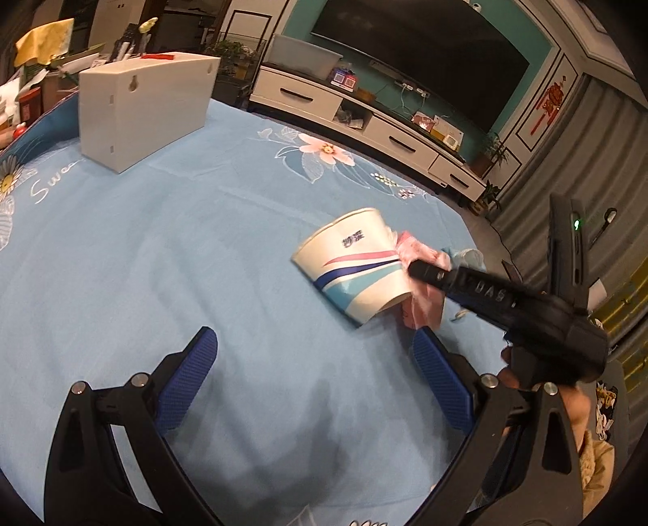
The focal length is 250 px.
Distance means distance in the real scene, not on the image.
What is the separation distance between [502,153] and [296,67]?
1966mm

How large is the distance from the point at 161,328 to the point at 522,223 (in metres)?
2.785

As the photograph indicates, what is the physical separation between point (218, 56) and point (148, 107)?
1709 millimetres

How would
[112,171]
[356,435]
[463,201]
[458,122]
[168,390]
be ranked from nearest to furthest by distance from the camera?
[168,390] → [356,435] → [112,171] → [458,122] → [463,201]

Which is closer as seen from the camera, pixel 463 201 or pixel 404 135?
pixel 404 135

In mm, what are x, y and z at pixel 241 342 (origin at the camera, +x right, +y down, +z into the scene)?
(-50, 56, 159)

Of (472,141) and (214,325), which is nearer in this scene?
(214,325)

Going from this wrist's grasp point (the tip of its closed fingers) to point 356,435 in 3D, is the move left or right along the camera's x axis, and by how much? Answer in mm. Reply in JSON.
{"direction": "right", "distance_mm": 31}

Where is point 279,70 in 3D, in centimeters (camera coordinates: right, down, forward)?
(-22.3, -124.8, 127.8)

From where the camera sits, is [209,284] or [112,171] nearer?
[209,284]

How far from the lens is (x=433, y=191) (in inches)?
73.65

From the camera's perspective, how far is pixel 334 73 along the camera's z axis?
1.350 metres

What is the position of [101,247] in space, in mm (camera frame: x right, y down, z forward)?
(-176, -10, 150)

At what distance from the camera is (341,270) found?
0.197 m

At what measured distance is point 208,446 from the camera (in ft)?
0.348

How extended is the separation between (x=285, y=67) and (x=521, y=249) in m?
2.573

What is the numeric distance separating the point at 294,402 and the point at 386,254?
133 millimetres

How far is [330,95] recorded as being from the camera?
139.5cm

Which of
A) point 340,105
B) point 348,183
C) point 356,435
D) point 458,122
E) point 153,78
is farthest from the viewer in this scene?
point 458,122

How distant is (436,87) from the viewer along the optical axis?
141.7 centimetres

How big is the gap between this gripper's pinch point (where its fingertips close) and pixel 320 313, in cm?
7.1

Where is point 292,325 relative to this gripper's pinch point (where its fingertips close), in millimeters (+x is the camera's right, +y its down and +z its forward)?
(-16, 14, 54)

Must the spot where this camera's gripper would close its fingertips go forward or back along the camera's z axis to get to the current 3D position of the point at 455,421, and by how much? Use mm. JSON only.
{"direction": "back", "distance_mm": 66}

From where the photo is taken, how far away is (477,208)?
6.700 feet

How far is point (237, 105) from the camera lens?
4.382 feet

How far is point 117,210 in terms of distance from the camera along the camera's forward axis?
178mm

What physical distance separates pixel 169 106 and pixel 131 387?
306 mm
